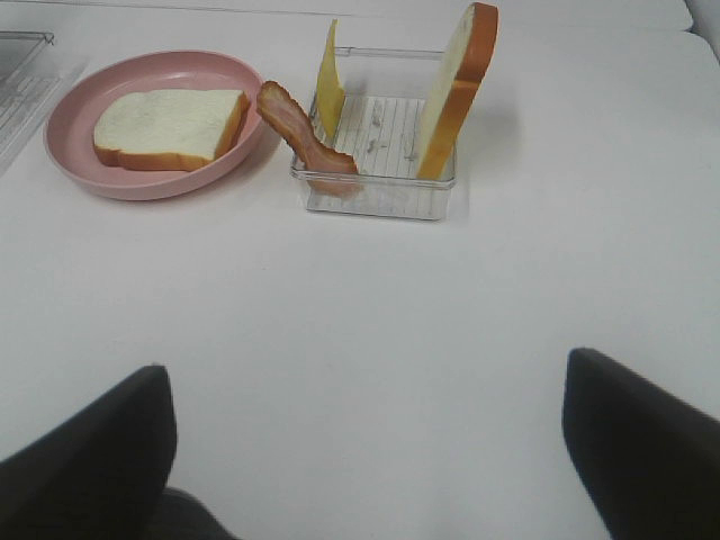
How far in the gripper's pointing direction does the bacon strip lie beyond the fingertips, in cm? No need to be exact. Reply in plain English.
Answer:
It's 35 centimetres.
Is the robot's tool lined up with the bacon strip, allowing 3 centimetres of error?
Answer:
No
